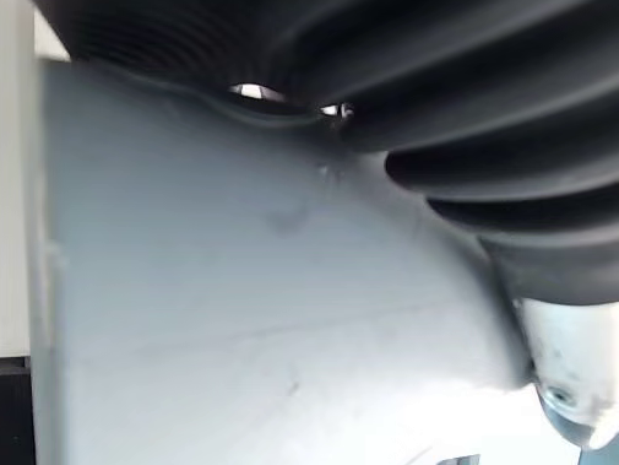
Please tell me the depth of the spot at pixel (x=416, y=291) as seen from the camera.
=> The depth is 81 mm.
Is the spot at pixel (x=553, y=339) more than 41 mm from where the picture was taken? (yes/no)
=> Yes
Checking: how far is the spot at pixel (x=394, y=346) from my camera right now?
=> Around 80 mm.
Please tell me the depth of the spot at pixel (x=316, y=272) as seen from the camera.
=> The camera is 72 mm from the spot at pixel (x=316, y=272).
